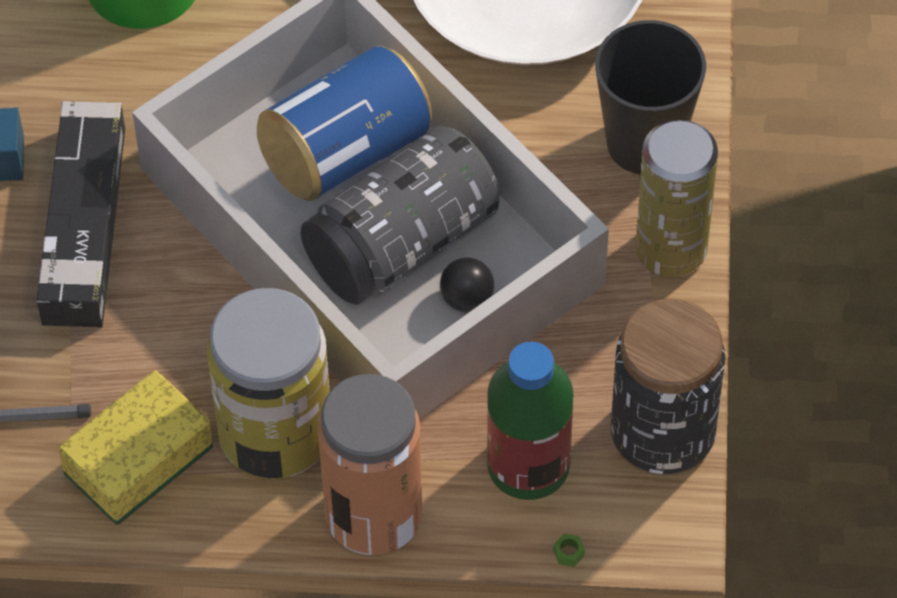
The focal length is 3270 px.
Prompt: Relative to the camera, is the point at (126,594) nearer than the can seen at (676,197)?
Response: no

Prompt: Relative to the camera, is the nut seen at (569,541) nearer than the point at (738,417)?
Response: yes

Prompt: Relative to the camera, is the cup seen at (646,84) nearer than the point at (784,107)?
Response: yes

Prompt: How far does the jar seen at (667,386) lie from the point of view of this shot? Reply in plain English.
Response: The jar seen at (667,386) sits about 7.2ft away.

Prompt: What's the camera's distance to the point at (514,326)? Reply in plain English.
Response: About 7.7ft from the camera.

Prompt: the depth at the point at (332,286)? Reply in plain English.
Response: Its depth is about 7.8ft.

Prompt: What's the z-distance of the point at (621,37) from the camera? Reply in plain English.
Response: Close to 7.9ft.

